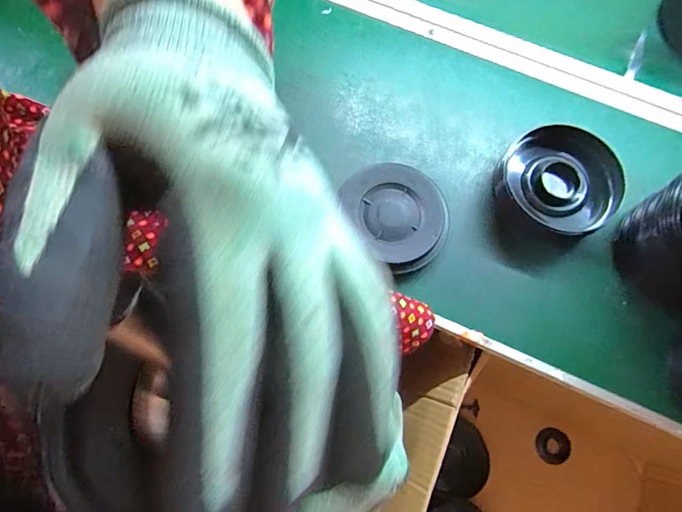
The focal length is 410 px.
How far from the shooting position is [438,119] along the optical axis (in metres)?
0.48

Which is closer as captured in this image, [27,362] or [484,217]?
[27,362]

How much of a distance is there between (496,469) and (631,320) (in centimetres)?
46.9

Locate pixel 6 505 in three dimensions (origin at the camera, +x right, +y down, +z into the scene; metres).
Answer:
(-0.277, 0.207, 0.339)

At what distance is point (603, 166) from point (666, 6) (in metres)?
0.25

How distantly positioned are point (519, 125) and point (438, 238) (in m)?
0.19

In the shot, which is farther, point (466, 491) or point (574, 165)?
point (466, 491)

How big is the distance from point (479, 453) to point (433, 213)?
0.52 meters

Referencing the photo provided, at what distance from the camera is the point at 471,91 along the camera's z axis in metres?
0.50

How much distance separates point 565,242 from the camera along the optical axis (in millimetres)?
446

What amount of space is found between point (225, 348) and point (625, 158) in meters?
0.52

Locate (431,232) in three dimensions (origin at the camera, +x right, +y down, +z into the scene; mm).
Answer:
(94, -24, 423)

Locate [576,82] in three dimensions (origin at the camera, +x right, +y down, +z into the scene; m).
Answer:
(0.290, -0.214, 0.505)

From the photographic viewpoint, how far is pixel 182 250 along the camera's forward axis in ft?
0.31

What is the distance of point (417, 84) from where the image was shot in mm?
500

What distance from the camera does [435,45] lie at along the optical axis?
52.0 cm

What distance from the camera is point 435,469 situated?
0.41 metres

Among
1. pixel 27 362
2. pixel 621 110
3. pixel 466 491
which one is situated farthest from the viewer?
pixel 466 491

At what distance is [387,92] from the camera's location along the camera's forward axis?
0.50 meters

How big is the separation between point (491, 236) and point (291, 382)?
0.40 metres

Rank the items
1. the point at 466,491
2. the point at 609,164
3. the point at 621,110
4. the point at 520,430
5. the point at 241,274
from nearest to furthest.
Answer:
the point at 241,274 < the point at 609,164 < the point at 621,110 < the point at 466,491 < the point at 520,430

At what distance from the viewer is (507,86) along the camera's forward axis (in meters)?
0.50

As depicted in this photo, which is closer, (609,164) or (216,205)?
(216,205)
